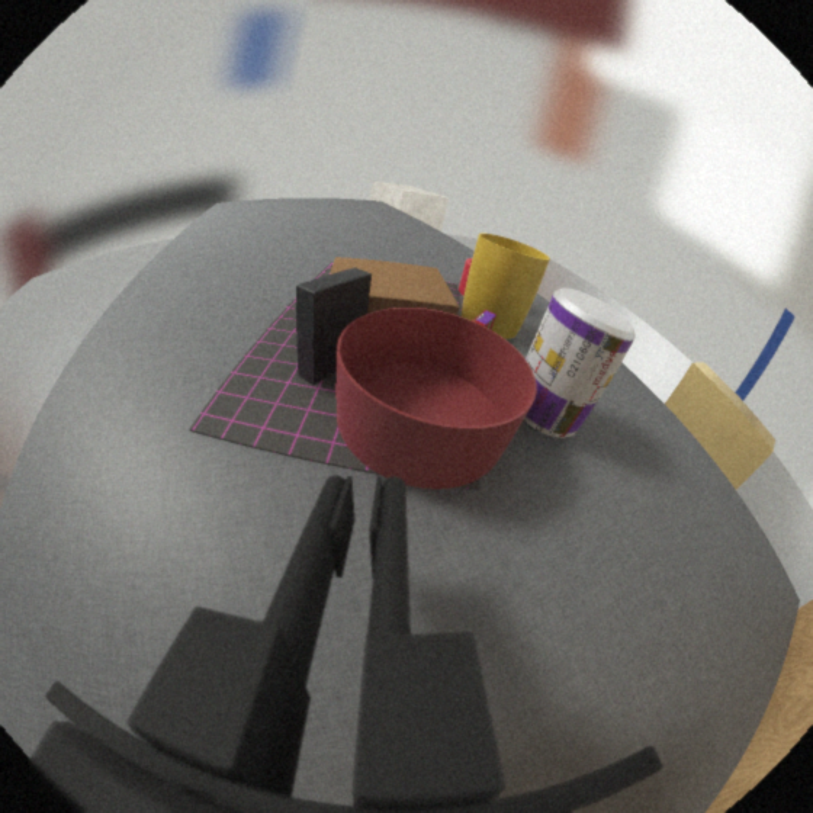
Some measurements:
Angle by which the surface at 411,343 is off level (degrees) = 89
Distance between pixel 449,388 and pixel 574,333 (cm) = 11.5
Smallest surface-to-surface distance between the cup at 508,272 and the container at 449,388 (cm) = 10.1
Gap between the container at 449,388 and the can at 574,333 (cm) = 1.7
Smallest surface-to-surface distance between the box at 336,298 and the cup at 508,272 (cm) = 14.8
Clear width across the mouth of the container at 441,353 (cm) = 13.1
